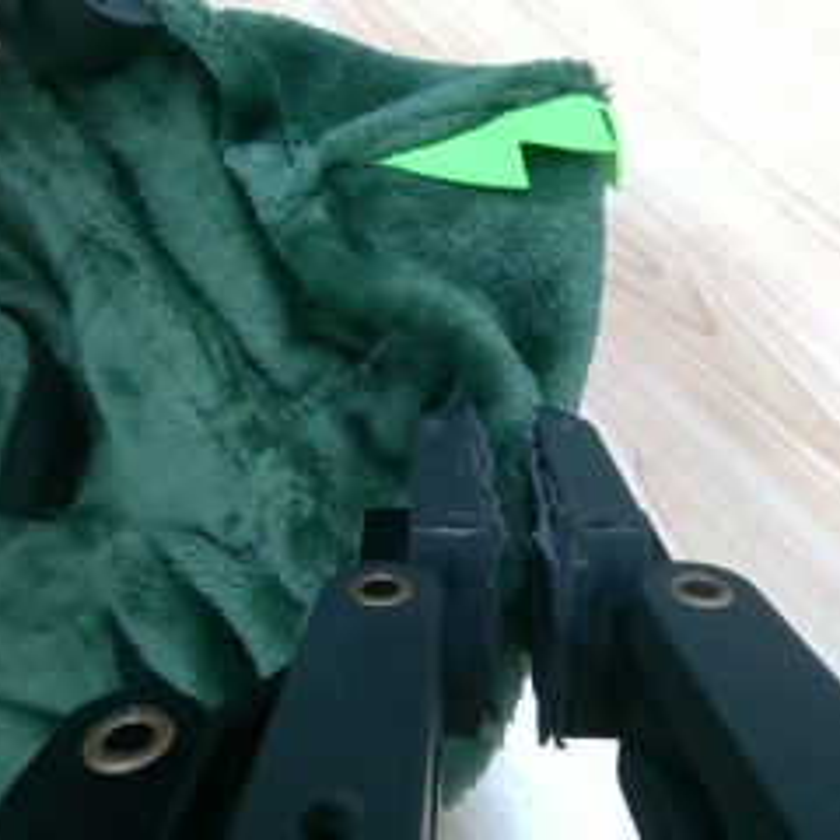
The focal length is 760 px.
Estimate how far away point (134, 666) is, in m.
0.144
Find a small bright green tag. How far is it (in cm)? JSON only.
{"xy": [474, 159], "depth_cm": 10.1}
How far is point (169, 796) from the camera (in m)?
0.051
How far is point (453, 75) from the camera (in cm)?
11.3
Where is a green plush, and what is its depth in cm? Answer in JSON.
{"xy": [271, 292], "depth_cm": 11.7}
